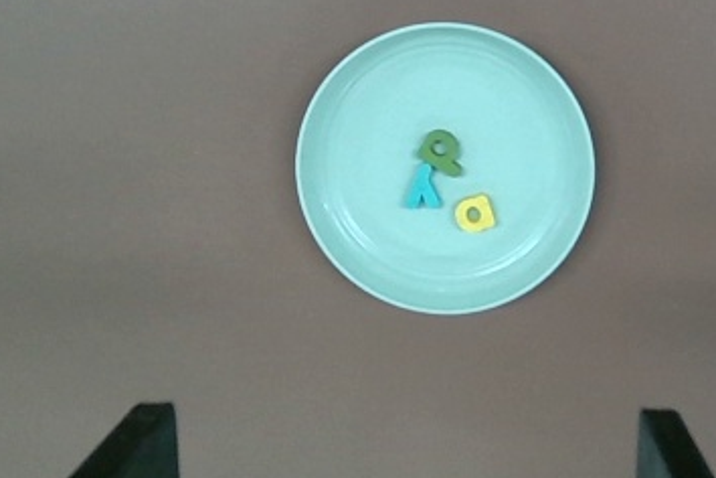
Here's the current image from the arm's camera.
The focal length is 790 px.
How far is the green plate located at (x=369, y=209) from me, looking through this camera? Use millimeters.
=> 547
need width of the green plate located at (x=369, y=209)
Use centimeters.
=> 20.0
